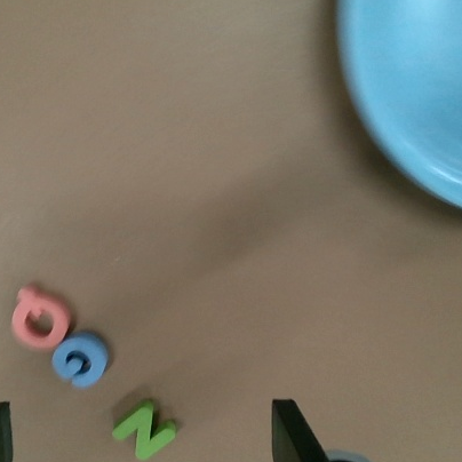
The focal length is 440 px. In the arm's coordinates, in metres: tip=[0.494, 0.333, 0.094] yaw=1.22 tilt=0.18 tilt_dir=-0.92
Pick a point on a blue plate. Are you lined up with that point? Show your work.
Blue plate: at (436, 45)
Where the gripper would land: (166, 306)
Gap right in the picture: about 0.130 m
Gap up in the picture: about 0.136 m
Picture right, in the arm's axes = (cos(yaw), sin(yaw)) = (cos(1.22), sin(1.22)) = (0.344, 0.939)
Picture up, in the arm's axes = (-sin(yaw), cos(yaw)) = (-0.939, 0.344)
Move = gap right * picture right + gap up * picture up = 0.130 * (0.344, 0.939) + 0.136 * (-0.939, 0.344) = (-0.083, 0.169) m
New position = tip + move = (0.494, 0.333) + (-0.083, 0.169) = (0.411, 0.502) m
Length of the move = sqrt((-0.083)^2 + 0.169^2) = 0.188 m
Lined up (within 0.02 m)? 0.188 >= 0.02, so no
